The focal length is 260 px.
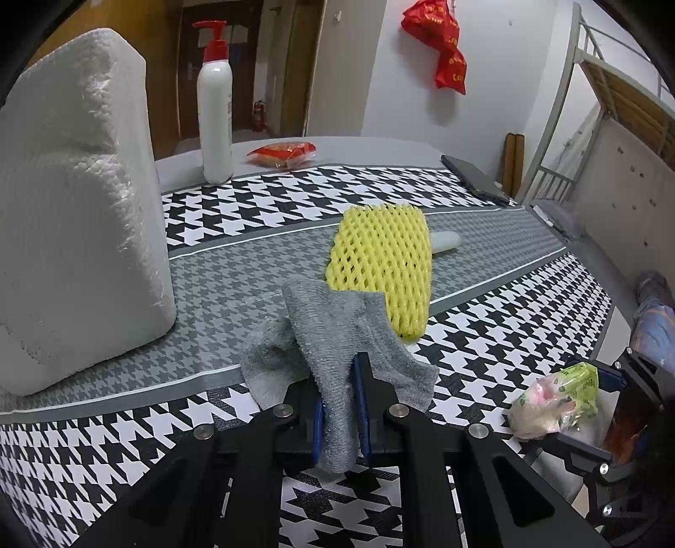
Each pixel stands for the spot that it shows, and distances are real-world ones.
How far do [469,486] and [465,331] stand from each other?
0.126 meters

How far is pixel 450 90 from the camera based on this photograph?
106.1cm

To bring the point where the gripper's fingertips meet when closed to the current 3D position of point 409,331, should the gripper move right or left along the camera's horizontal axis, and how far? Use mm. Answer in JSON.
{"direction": "right", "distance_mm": 41}

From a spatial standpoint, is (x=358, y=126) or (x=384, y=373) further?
(x=358, y=126)

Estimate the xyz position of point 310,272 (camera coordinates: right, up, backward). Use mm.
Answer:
(-20, 14, -178)

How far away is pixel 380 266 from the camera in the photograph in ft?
0.534

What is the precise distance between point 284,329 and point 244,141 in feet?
10.500

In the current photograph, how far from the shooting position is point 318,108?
57.85 inches

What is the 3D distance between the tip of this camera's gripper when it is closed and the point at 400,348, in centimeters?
3.2

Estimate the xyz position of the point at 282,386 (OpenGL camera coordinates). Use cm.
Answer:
(-2.7, -4.5, -11.8)

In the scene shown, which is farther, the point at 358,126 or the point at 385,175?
the point at 358,126

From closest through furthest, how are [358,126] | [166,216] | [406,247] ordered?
1. [406,247]
2. [166,216]
3. [358,126]

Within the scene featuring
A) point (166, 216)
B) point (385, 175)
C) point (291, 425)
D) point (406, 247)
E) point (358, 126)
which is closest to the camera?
point (291, 425)

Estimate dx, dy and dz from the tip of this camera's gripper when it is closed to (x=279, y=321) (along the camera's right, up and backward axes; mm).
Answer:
(-30, 20, 0)

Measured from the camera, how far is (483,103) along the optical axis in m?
1.182

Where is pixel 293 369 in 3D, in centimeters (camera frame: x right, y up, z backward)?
(-2.2, -3.6, -11.9)

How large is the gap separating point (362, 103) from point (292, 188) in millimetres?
1167

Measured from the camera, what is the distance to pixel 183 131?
8.192 feet

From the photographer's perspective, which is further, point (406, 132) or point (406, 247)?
point (406, 132)

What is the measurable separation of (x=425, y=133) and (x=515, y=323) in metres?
1.504

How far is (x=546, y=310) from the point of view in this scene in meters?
0.191

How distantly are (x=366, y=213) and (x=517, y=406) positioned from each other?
177 millimetres

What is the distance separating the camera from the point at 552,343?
16.4 cm

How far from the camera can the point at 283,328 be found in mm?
126

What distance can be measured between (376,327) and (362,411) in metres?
0.058

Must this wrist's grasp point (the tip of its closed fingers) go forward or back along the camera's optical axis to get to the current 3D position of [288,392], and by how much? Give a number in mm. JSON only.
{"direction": "back", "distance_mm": 41}

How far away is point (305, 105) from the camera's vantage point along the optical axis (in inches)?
65.33
